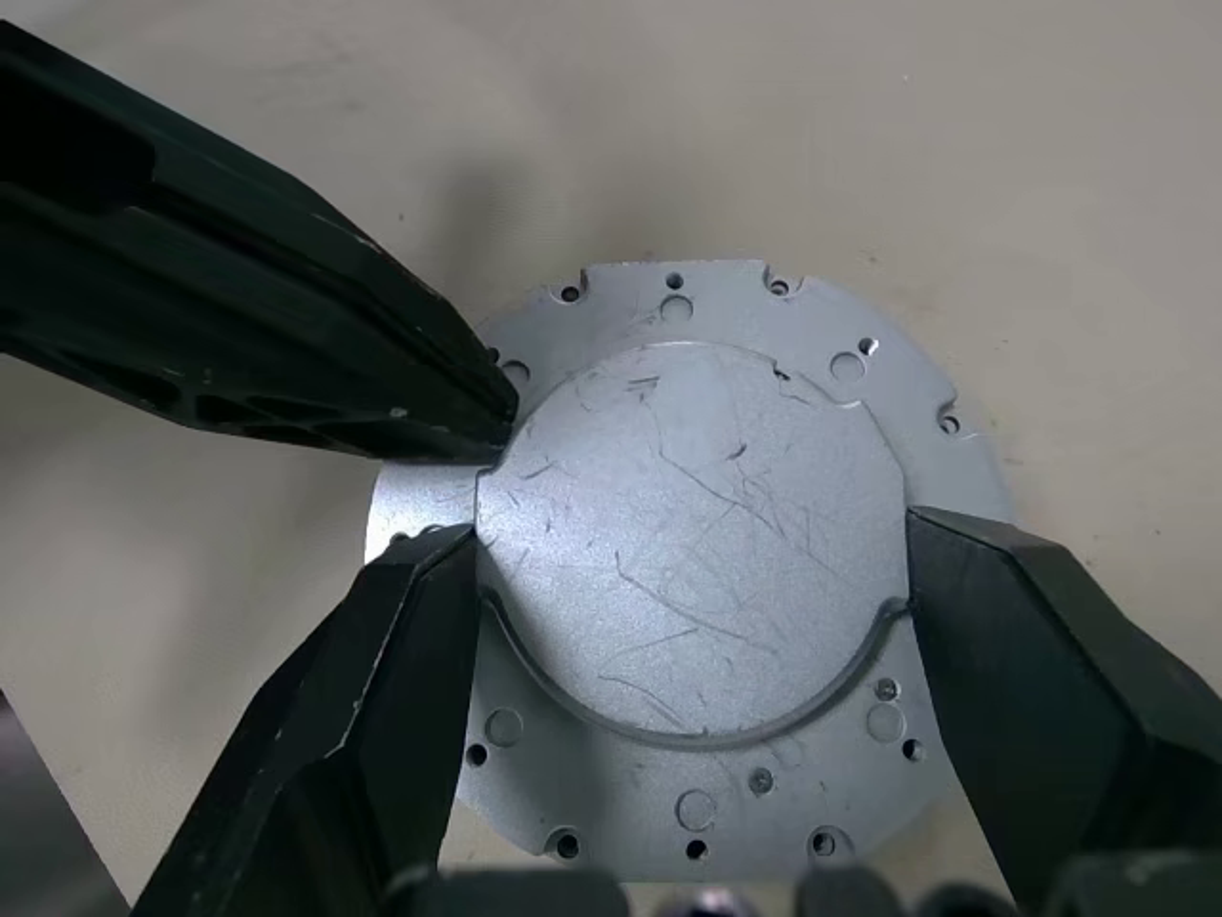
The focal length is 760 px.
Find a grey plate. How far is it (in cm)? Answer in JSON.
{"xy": [701, 698], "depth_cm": 9.3}
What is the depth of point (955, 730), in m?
0.085
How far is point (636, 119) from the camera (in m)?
0.143
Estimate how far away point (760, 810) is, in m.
0.091
